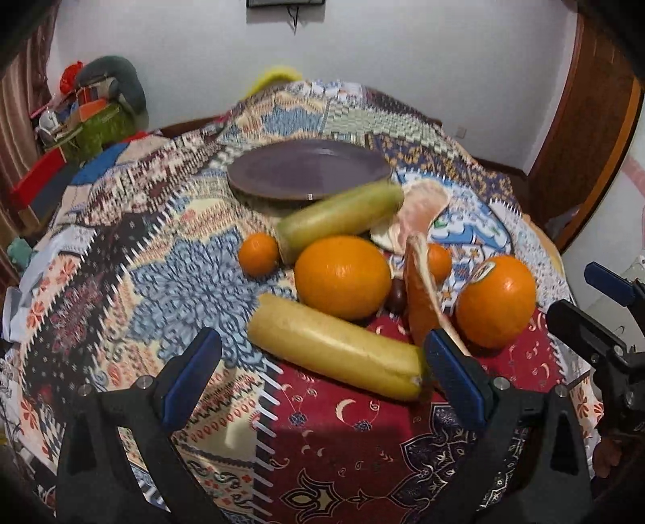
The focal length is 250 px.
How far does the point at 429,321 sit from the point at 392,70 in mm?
1513

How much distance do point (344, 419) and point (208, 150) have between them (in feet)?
1.175

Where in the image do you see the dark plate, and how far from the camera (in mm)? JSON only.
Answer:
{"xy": [308, 171], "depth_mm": 277}

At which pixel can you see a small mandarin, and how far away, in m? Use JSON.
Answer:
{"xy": [258, 254], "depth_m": 0.171}

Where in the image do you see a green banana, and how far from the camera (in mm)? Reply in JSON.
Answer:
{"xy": [339, 220], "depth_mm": 186}

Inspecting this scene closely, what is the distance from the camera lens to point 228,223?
0.213 m

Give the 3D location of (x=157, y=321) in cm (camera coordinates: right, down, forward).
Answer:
(-11.3, 4.1, 13.8)

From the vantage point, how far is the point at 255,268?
0.174 metres

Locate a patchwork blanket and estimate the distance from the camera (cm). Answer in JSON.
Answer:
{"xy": [173, 282], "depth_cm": 16.3}

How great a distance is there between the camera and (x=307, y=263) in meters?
0.149

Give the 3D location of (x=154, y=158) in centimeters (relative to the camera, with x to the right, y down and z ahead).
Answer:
(-24.3, -14.6, 27.4)

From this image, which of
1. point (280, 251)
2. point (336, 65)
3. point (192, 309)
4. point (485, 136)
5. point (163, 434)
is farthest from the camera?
point (485, 136)

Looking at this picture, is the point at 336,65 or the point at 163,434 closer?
the point at 163,434

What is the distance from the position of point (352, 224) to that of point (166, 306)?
0.153 m

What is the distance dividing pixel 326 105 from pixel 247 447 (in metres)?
0.580

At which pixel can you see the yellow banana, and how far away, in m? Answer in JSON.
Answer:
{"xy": [337, 347], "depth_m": 0.120}

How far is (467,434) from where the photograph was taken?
10.1 cm

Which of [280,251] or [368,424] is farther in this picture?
[280,251]

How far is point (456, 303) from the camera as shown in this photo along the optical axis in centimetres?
15.6

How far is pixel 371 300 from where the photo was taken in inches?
5.64

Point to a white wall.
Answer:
[403,53]

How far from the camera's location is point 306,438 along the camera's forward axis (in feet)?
0.344

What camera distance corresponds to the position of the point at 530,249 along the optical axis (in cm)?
23.7
